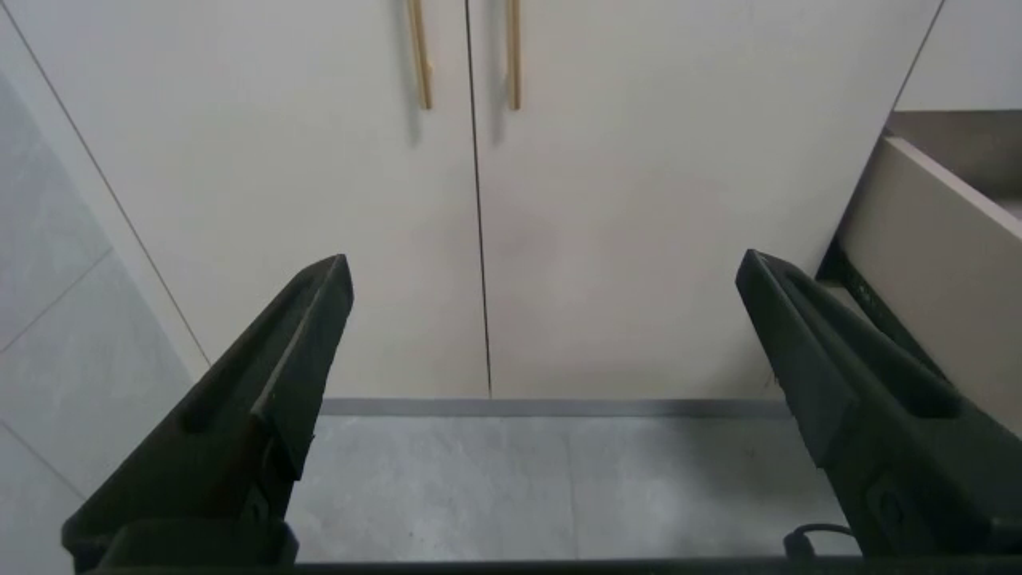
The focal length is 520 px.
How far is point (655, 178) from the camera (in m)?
0.548
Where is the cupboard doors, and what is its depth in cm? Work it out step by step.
Position in the image: (639, 192)
Opposite edges: (481, 198), (848, 198)
Size in pixels = 848 − 481 = 367 px
Real size ≈ 40.3 cm
Depth = focal length × real size ÷ size in pixels = 520 × 40.3 ÷ 367 = 57.1 cm
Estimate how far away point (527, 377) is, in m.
0.753
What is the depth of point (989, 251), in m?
0.410
